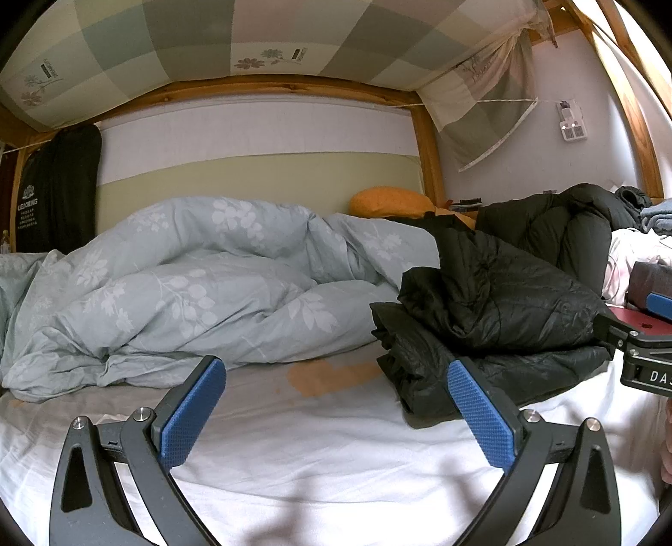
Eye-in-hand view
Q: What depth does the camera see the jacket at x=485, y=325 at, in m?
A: The jacket at x=485, y=325 lies at roughly 0.20 m from the camera.
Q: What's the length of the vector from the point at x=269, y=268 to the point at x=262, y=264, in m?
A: The vector from the point at x=269, y=268 to the point at x=262, y=264 has a length of 0.02 m.
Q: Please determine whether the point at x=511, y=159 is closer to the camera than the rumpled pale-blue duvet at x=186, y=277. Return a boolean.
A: False
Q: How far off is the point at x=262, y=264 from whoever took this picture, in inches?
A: The z-distance from the camera to the point at x=262, y=264 is 18 in.
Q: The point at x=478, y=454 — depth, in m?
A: The depth of the point at x=478, y=454 is 0.16 m.
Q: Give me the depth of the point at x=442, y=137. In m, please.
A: The point at x=442, y=137 has a depth from the camera of 1.00 m.
